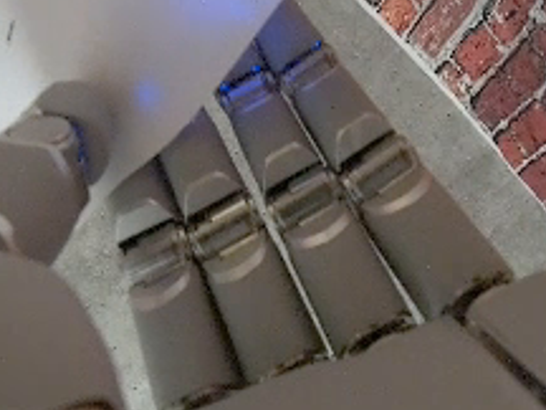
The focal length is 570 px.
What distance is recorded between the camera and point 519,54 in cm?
75.2

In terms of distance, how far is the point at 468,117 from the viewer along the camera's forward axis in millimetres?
903

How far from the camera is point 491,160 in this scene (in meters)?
0.893

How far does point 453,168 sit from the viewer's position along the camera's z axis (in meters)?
0.887

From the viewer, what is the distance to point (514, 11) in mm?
711
